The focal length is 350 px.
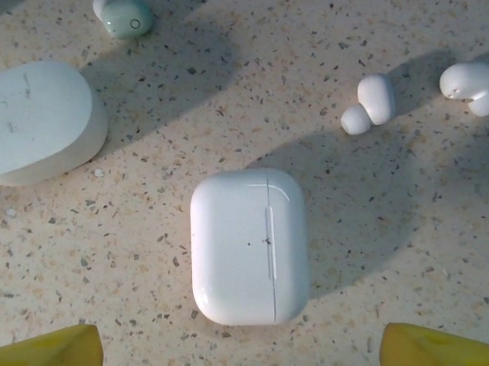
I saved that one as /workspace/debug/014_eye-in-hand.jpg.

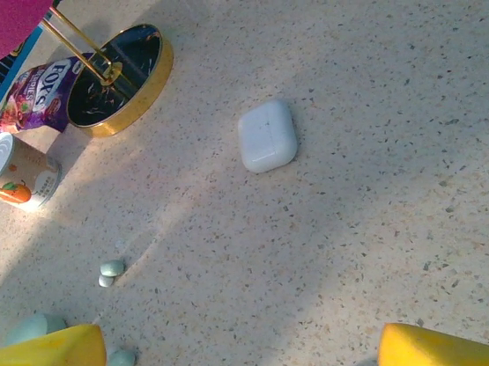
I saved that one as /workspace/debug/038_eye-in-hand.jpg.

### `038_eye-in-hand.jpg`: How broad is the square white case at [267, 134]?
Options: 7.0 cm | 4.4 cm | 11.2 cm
4.4 cm

